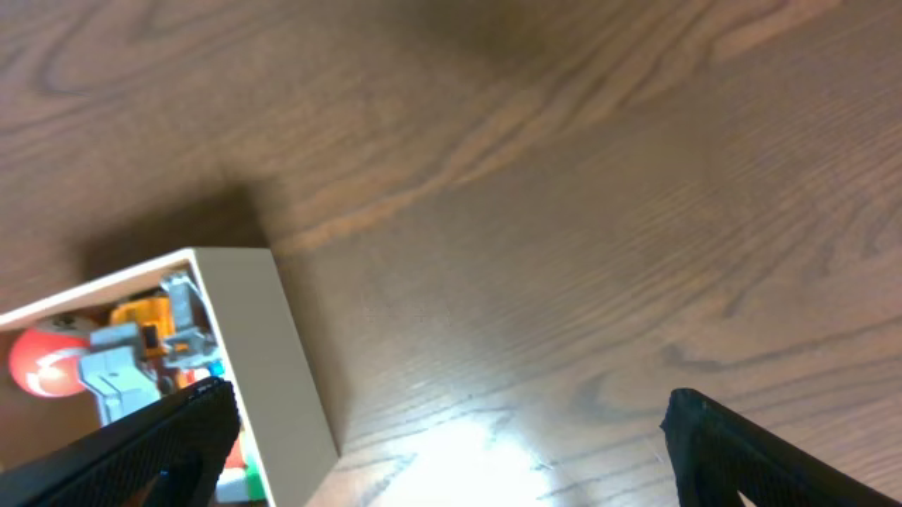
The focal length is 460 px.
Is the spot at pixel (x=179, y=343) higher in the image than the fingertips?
Yes

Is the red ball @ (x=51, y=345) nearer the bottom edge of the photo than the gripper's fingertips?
No

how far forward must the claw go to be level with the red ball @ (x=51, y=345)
18.4 cm

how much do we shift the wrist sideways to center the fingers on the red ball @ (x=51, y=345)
Left: 27.5 cm

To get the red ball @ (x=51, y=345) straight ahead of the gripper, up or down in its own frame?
Down

